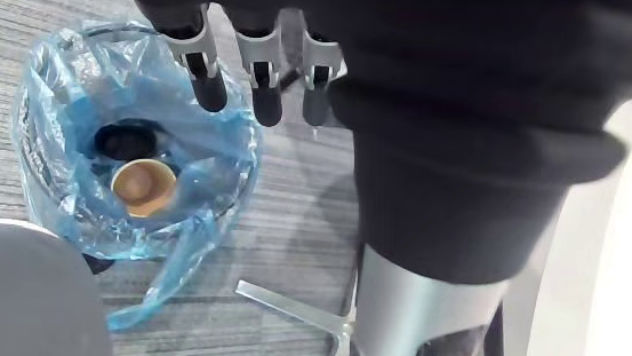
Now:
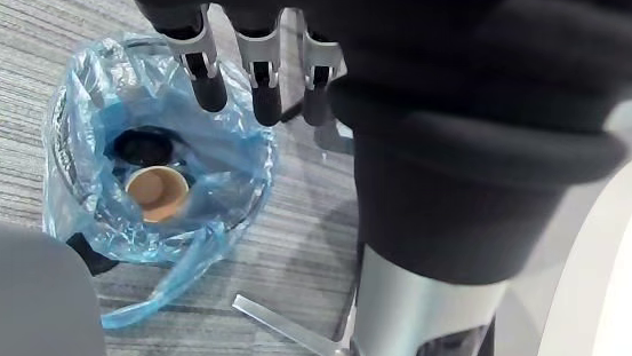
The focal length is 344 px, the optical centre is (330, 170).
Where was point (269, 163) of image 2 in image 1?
[252, 143]
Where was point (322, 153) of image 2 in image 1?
[313, 132]
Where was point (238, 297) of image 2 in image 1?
[240, 282]
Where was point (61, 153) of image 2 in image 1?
[31, 156]
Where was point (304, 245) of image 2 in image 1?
[302, 224]
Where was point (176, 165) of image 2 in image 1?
[162, 156]
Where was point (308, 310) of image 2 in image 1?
[312, 289]
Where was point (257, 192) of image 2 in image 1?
[244, 175]
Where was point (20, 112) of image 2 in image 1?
out of view
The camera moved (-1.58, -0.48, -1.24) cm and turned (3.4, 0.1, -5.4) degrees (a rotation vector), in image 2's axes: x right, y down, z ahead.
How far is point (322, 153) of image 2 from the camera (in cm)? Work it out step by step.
Same point in image 1: (313, 132)
Lens distortion: small
With the camera's turn undone = (313, 132) rotated by (-3.4, -0.1, 5.4) degrees = (315, 151)
Parallax in x = 315 - 322 = -7 px, too small to triangulate
Depth ~ 75.1 cm
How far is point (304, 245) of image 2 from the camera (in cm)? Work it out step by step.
Same point in image 1: (302, 224)
Lens distortion: small
With the camera's turn undone = (302, 224) rotated by (-3.4, -0.1, 5.4) degrees = (295, 242)
Parallax in x = 295 - 304 = -9 px, too small to triangulate
Depth ~ 69.2 cm
